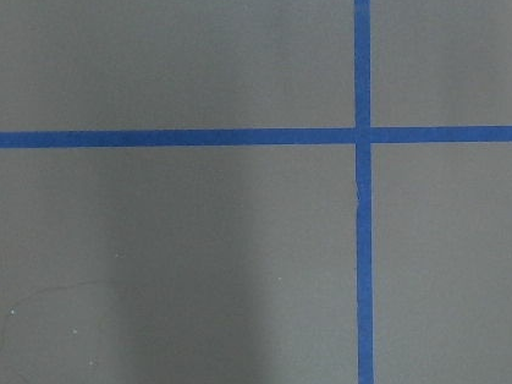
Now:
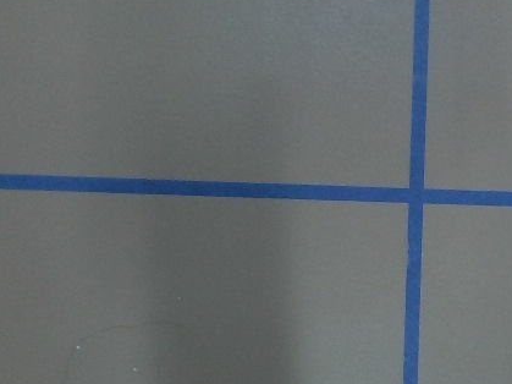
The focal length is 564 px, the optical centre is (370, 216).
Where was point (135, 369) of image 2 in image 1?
[76, 330]
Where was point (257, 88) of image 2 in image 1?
[186, 26]
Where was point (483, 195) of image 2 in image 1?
[433, 132]
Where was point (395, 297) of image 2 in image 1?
[345, 243]
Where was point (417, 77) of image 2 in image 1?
[358, 8]
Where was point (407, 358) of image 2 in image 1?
[361, 305]
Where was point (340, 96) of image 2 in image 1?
[276, 31]
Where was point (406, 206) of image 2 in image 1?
[352, 146]
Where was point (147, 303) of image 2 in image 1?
[83, 261]
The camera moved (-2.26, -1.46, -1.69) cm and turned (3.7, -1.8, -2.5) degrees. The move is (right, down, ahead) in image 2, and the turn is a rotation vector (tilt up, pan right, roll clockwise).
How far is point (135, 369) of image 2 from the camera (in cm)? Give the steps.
Match in image 1: (76, 330)
Lens distortion: small
Without the rotation = (76, 330) rotated by (-3.7, 1.8, 2.5) degrees = (89, 354)
Disparity in x = 89 − 135 = -46 px
Pixels from centre = 89 − 370 = -281 px
Depth = (focal length × move right − pixels from centre × move ahead) / disparity = (564 × (-2.26) − (-281) × (-1.69)) / (-46) = (-1274.64 − 474.89) / (-46) = -1749.53 / (-46) = 38.0 cm
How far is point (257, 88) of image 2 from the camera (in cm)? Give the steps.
Match in image 1: (186, 26)
Lens distortion: small
Without the rotation = (186, 26) rotated by (-3.7, 1.8, 2.5) degrees = (216, 60)
Disparity in x = 216 − 257 = -41 px
Pixels from centre = 216 − 370 = -154 px
Depth = (focal length × move right − pixels from centre × move ahead) / disparity = (564 × (-2.26) − (-154) × (-1.69)) / (-41) = (-1274.64 − 260.26) / (-41) = -1534.9 / (-41) = 37.4 cm
